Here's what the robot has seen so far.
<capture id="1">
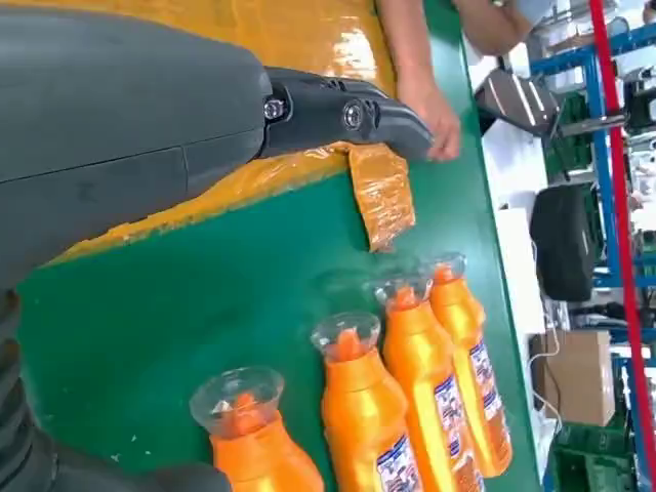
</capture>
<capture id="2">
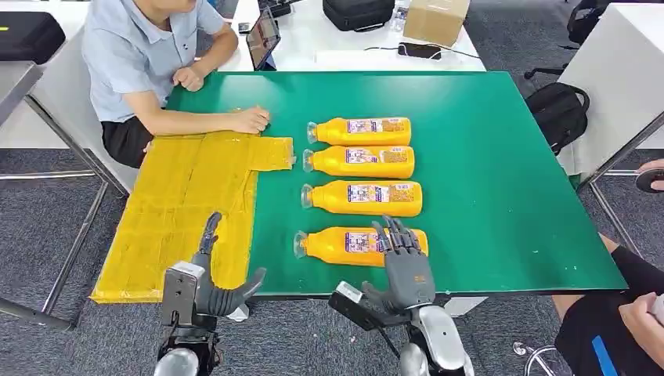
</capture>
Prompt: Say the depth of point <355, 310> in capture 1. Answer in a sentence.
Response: From the lens, point <355, 310> in capture 1 is about 17.2 inches away.

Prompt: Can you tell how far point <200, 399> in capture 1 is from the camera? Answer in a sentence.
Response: The estimated depth of point <200, 399> in capture 1 from the camera is 11.1 inches.

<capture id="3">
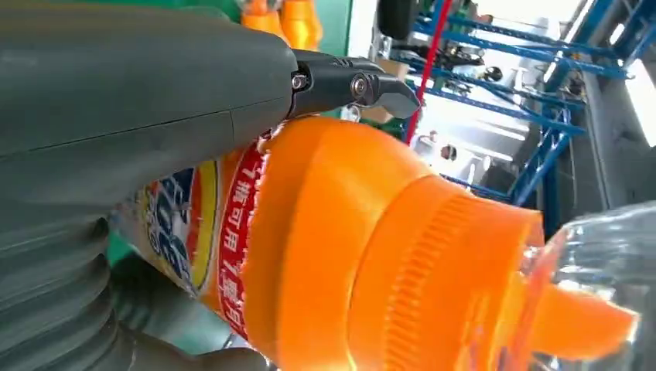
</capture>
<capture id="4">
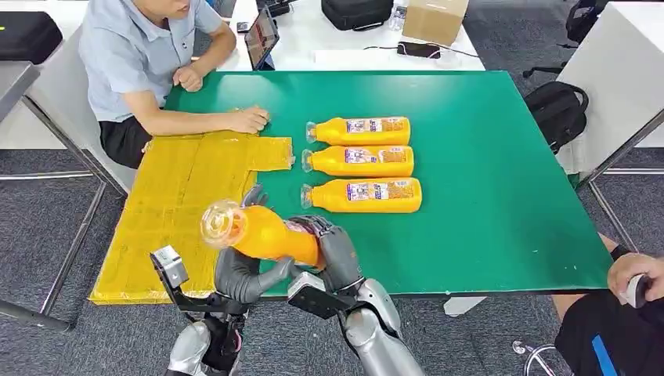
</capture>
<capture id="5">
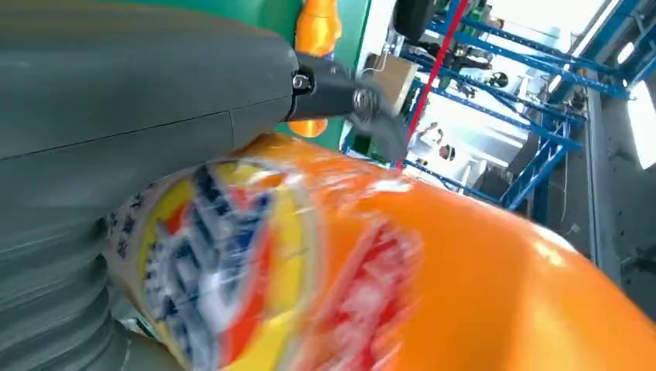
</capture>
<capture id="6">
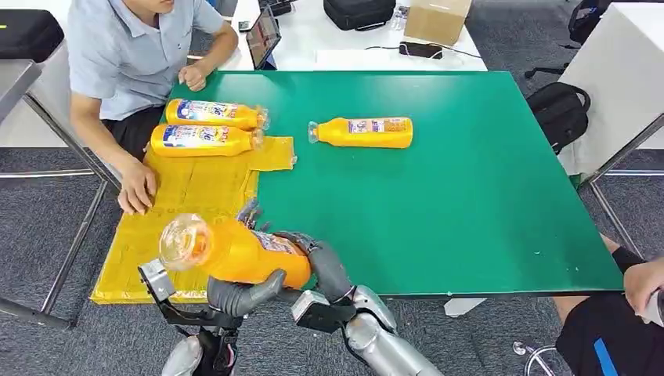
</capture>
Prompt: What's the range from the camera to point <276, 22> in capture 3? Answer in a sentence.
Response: The image puts point <276, 22> in capture 3 at a depth of 17.0 inches.

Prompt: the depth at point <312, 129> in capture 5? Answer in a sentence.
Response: Looking through the camera, point <312, 129> in capture 5 is about 25.2 inches away.

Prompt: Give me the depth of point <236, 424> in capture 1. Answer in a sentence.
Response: Measured from the camera, point <236, 424> in capture 1 is 10.7 inches away.

